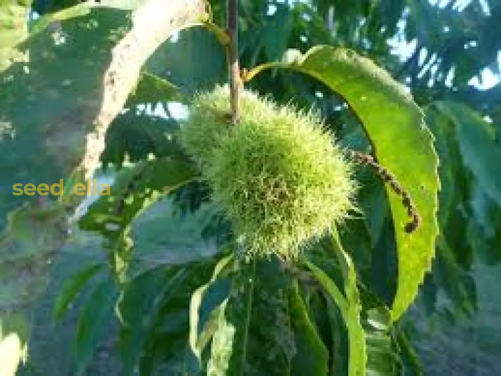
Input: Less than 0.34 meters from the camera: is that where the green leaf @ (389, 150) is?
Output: No.
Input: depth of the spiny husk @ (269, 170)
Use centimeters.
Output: About 47.4 centimeters.
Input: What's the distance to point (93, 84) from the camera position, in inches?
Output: About 14.2 inches.
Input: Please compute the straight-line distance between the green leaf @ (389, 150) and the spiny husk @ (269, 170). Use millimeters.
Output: About 51 millimeters.
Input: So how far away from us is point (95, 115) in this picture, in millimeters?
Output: About 351 millimeters.
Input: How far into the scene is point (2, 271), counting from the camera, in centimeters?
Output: About 33.5 centimeters.
